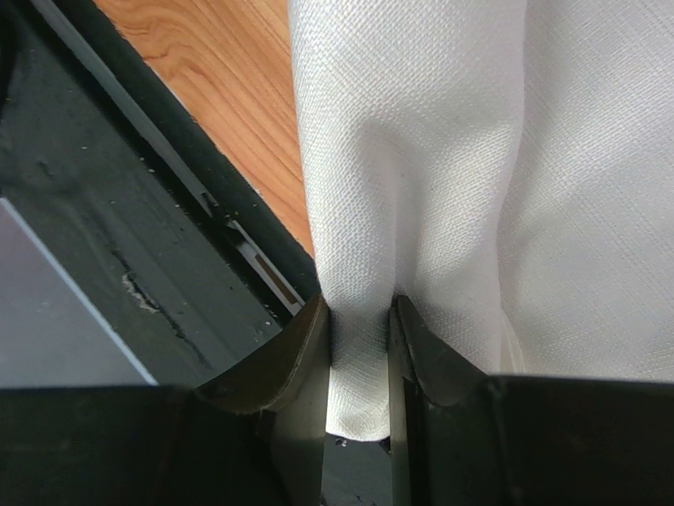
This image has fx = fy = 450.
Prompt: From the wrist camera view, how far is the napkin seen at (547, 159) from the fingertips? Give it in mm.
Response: 73 millimetres

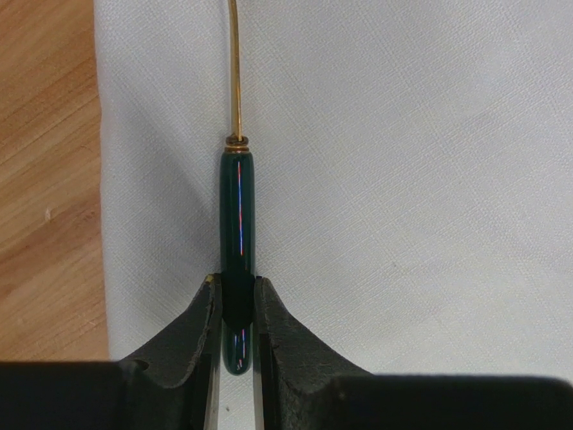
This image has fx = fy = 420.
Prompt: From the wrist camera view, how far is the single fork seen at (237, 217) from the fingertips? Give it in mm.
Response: 27 millimetres

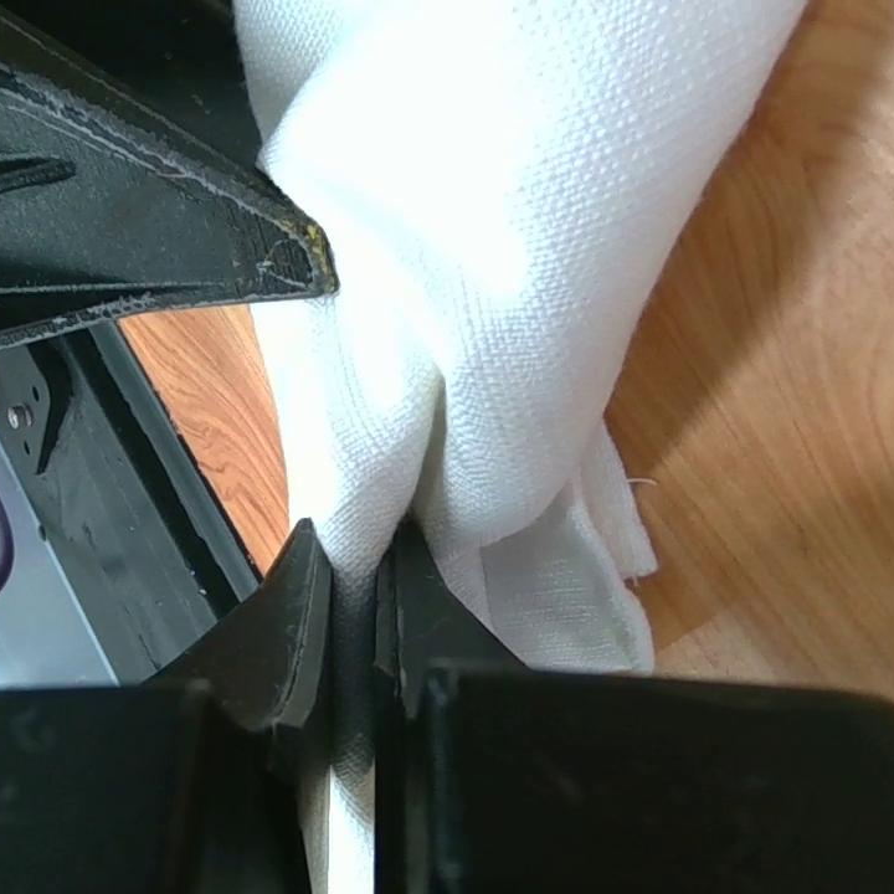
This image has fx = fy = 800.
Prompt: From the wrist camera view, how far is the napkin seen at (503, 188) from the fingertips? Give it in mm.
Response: 76 millimetres

